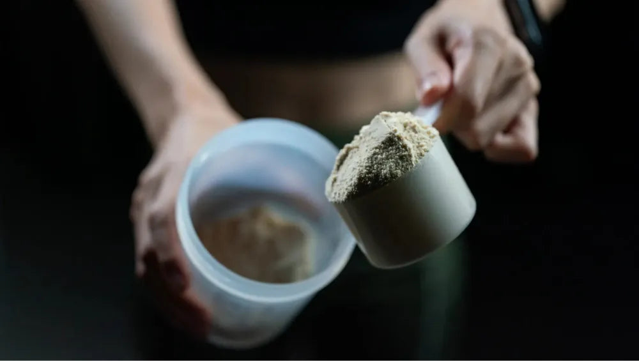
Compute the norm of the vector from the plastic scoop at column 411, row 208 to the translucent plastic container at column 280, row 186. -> Around 0.137m
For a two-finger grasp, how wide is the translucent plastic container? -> Around 0.096m
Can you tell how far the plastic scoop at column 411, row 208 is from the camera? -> Around 0.415m
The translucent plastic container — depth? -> Around 0.536m
